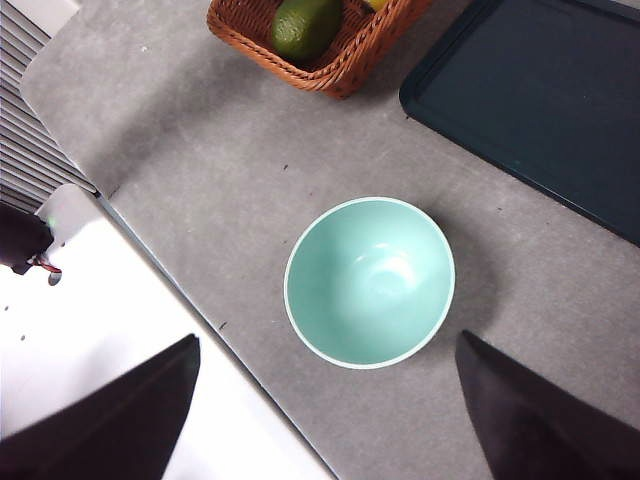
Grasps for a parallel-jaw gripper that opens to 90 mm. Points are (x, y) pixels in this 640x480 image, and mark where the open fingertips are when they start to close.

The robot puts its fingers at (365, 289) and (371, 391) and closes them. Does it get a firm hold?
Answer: Yes

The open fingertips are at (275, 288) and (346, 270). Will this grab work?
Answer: Yes

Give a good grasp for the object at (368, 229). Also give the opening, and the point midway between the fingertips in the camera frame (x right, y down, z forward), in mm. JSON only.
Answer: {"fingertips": [[305, 355], [371, 285]], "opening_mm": 68, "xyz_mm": [8, 58, 321]}

